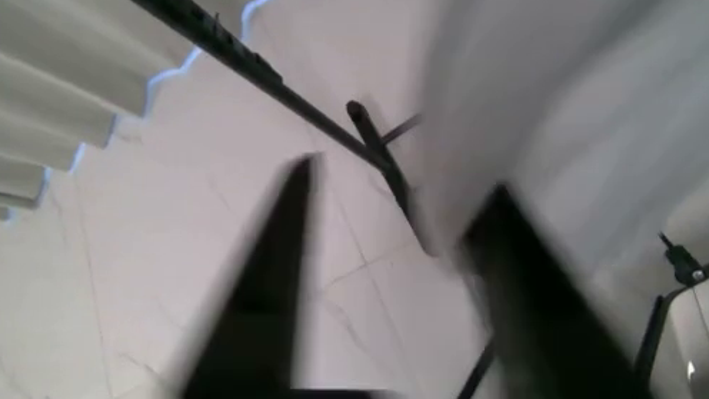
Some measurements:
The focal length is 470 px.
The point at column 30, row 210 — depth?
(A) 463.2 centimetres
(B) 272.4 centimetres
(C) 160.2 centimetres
(C)
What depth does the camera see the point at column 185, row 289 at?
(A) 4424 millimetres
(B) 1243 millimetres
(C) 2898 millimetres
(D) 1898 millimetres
(B)
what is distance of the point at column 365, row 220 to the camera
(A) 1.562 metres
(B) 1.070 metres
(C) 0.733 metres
(B)
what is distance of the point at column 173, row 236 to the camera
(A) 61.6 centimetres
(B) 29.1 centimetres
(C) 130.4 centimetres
(C)
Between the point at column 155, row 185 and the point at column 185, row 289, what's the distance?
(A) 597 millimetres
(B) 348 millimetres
(B)
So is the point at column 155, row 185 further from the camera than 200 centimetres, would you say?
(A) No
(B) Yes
(A)
